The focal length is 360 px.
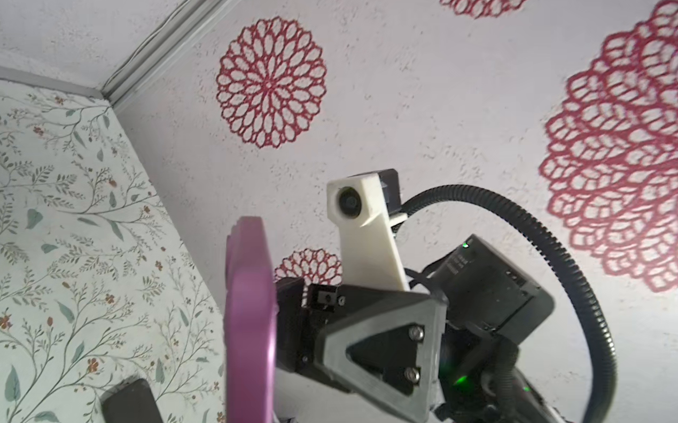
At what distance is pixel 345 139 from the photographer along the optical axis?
0.652 meters

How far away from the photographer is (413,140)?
0.644m

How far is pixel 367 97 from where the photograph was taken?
25.23 inches

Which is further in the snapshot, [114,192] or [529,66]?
[529,66]

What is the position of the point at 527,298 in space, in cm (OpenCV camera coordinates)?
(12.8, 6.0, 29.4)

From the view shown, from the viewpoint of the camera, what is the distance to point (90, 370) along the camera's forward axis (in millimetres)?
344

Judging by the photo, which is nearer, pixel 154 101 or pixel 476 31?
pixel 476 31

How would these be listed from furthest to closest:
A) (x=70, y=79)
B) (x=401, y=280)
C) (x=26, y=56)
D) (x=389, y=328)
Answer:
1. (x=70, y=79)
2. (x=26, y=56)
3. (x=401, y=280)
4. (x=389, y=328)

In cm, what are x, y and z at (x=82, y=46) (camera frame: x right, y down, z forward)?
(-42.3, -26.1, 53.0)

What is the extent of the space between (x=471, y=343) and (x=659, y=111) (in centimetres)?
48.6

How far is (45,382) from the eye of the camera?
0.962 feet

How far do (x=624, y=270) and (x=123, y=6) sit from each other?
0.846m

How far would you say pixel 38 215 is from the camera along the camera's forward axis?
1.218 feet

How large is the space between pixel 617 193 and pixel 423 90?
0.987 feet

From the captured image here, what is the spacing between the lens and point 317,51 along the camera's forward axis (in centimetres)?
63.6

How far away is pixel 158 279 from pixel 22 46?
0.386m

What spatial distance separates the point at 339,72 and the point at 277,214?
0.254m

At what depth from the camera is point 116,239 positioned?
476 mm

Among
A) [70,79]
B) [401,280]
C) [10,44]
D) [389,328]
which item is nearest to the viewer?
[389,328]

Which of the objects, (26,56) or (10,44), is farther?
(26,56)

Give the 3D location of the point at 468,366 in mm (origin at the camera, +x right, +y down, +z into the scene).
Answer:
(97, 116, 310)

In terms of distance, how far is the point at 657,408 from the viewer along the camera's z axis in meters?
0.666

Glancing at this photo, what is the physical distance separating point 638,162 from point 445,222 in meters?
0.246
